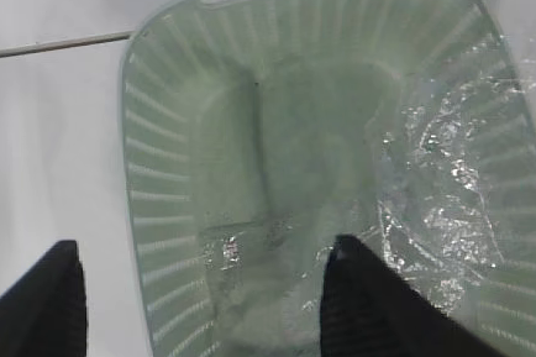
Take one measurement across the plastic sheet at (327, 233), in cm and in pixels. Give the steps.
True size ≈ 14.3 cm
Endpoints: (207, 268), (492, 186)
Size in pixels = √((492 − 207)² + (268 − 186)²) = 297 px
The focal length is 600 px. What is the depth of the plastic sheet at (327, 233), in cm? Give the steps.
Depth = focal length × true size ÷ size in pixels = 600 × 14.3 ÷ 297 = 28.9 cm
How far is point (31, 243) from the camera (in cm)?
33.8
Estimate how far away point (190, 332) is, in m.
0.281
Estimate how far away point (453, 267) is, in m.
0.293
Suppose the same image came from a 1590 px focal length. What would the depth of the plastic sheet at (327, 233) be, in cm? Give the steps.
Depth = focal length × true size ÷ size in pixels = 1590 × 14.3 ÷ 297 = 76.6 cm
